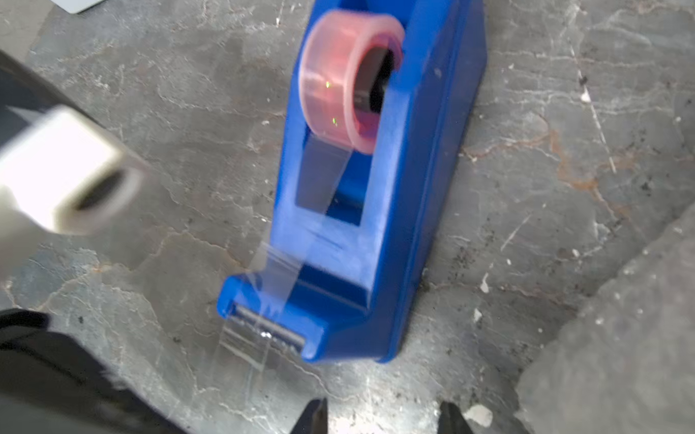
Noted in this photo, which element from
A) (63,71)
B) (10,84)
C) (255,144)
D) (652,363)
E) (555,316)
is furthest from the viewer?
(63,71)

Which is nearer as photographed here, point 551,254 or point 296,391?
point 551,254

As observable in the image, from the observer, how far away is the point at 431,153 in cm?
12.7

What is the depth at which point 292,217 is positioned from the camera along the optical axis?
130 millimetres

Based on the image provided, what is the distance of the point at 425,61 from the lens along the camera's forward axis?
0.360ft

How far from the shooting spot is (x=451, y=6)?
112 mm

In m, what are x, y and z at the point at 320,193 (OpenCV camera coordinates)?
(-0.009, -0.008, 0.128)

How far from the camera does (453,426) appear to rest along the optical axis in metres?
0.078

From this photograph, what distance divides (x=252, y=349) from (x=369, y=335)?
9.0 centimetres

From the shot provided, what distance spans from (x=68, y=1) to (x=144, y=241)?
0.764 feet

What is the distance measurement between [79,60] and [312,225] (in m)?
0.321

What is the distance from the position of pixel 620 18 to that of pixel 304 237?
17.2 cm

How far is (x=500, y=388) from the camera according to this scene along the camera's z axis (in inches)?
5.40

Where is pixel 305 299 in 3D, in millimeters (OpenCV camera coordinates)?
(-14, 27, 122)

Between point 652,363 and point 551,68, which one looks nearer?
point 652,363

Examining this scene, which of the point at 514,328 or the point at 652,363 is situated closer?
the point at 652,363

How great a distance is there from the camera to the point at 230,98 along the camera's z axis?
0.785ft

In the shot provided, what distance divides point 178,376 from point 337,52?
0.192 meters

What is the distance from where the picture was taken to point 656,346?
3.24 inches

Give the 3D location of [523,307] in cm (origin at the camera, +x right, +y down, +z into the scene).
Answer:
(7.6, 3.7, 14.0)

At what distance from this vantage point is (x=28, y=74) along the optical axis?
0.357 ft

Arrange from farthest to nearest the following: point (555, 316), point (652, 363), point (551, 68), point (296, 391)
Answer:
point (296, 391) → point (551, 68) → point (555, 316) → point (652, 363)

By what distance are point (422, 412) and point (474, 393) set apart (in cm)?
2.5
